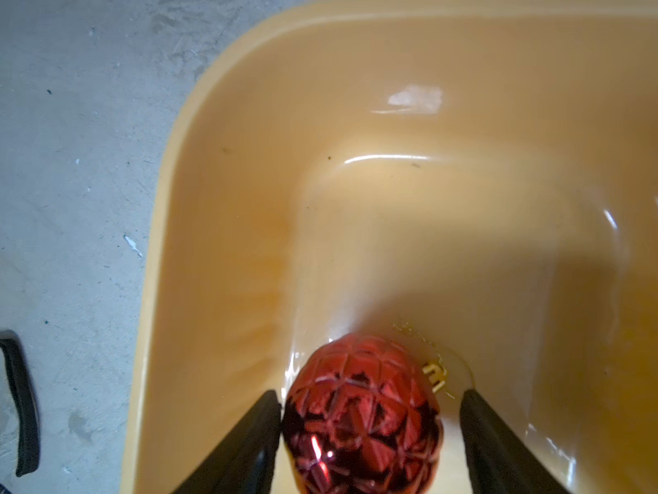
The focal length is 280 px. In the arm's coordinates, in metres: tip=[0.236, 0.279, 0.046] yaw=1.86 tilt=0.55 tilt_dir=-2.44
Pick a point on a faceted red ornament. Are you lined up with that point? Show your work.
Faceted red ornament: pixel (360, 421)
Going straight down, the gripper lands at: (370, 407)
Error right in the image ≈ 0.001 m
Error up in the image ≈ 0.004 m
Image right, in the arm's axes = (cos(yaw), sin(yaw)) = (cos(1.86), sin(1.86)) = (-0.285, 0.958)
Image up, in the arm's axes = (-sin(yaw), cos(yaw)) = (-0.958, -0.285)
Move = error right × image right + error up × image up = 0.001 × (-0.285, 0.958) + 0.004 × (-0.958, -0.285) = (-0.004, 0.000) m
Target = tip + move = (0.236, 0.279) + (-0.004, 0.000) = (0.232, 0.279) m
Distance to move = √((-0.004)² + 0.000²) = 0.004 m
Lined up (within 0.02 m)? 0.004 < 0.02, so yes
